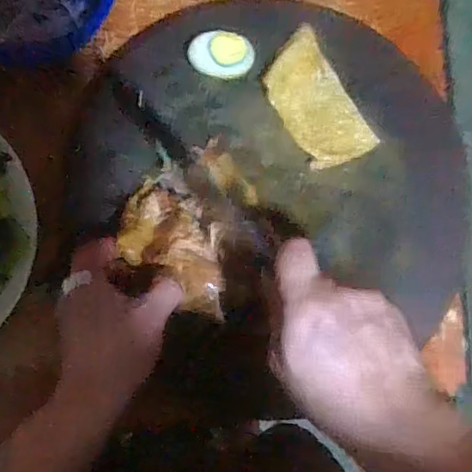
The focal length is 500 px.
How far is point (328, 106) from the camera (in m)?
0.440
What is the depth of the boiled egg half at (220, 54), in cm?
43.8
